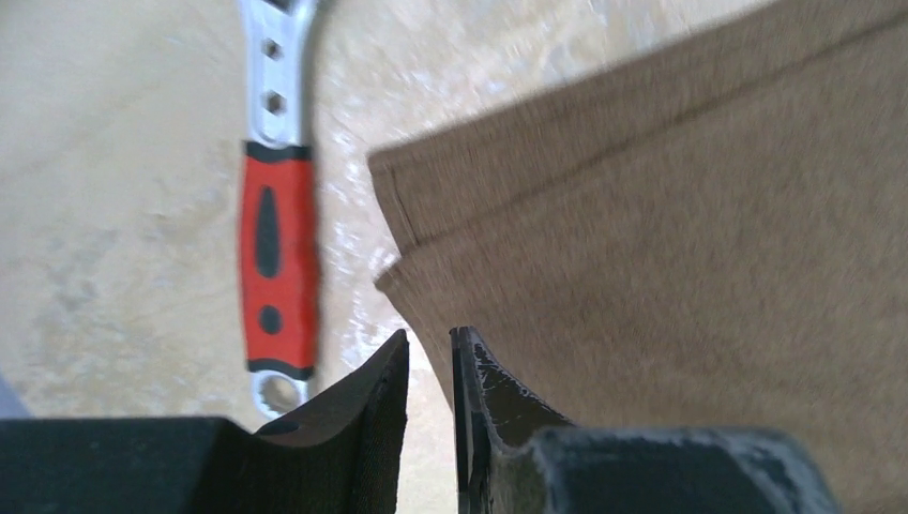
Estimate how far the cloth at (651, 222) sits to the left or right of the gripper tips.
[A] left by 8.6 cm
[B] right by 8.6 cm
[B]
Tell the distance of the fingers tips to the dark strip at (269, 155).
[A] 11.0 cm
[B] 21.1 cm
[A]
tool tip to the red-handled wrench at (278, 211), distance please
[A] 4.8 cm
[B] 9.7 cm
[B]
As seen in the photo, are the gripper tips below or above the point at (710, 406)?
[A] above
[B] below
[A]
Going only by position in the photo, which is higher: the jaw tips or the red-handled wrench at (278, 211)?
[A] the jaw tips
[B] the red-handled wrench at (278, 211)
[B]
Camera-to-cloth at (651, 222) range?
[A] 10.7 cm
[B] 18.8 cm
[B]
